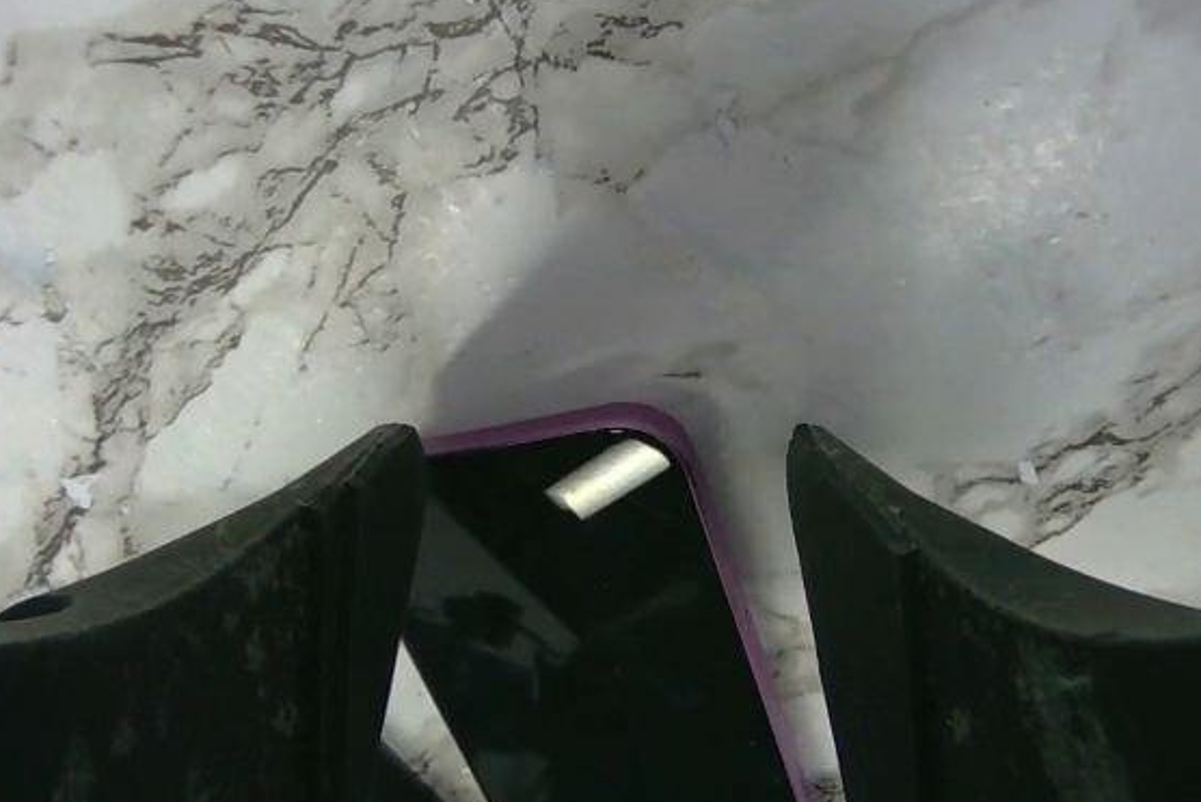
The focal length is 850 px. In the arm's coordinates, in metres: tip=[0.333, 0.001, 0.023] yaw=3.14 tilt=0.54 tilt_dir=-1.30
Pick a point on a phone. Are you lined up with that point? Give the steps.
Phone: pixel (582, 645)
Where the gripper would land: (603, 445)
Offset right in the image ≈ -0.006 m
Offset up in the image ≈ -0.045 m
Image right, in the arm's axes = (cos(yaw), sin(yaw)) = (cos(3.14), sin(3.14)) = (-1.000, 0.002)
Image up, in the arm's axes = (-sin(yaw), cos(yaw)) = (-0.002, -1.000)
Move = offset right × image right + offset up × image up = -0.006 × (-1.000, 0.002) + (-0.045) × (-0.002, -1.000) = (0.006, 0.045) m
Goal = tip + move = (0.333, 0.001) + (0.006, 0.045) = (0.339, 0.046) m
Length of the move = √(0.006² + 0.045²) = 0.045 m
Lined up (within 0.02 m)? 0.045 ≥ 0.02, so no
